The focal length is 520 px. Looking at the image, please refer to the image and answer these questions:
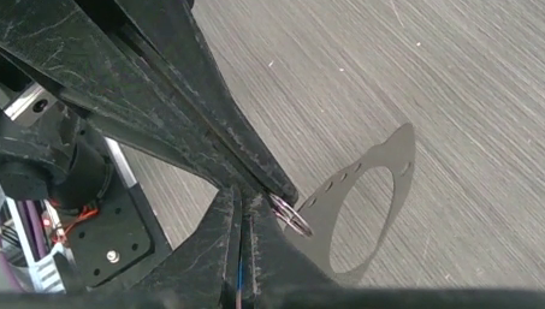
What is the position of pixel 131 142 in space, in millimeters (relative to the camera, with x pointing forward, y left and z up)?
(180, 49, 4)

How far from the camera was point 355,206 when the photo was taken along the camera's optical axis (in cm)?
43.2

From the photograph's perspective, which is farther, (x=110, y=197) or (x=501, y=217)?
(x=110, y=197)

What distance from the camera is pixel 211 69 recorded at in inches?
5.53

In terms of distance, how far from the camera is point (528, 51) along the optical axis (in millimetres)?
454

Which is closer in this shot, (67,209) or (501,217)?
(501,217)

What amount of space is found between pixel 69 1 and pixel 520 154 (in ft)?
1.278

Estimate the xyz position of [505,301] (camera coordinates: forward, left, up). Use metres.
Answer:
(0.036, -0.016, -0.010)

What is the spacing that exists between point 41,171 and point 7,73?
230 mm

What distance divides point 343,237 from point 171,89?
310mm

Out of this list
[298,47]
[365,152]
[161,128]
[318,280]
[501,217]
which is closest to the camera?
[318,280]

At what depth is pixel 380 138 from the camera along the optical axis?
45.2cm

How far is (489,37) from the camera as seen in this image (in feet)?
1.533

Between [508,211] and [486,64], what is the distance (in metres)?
0.133

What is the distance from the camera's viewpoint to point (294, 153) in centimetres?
46.4

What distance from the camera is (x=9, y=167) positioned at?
366mm

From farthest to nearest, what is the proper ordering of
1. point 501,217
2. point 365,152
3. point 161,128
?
point 365,152 > point 501,217 > point 161,128

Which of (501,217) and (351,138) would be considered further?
(351,138)

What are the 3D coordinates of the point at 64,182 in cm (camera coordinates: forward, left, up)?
(41.8, 17.0, -2.3)

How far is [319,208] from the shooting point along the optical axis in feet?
1.438

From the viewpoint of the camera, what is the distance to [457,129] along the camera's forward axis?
44.0 cm

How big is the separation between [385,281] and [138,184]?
239 mm

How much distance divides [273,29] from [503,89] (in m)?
0.221
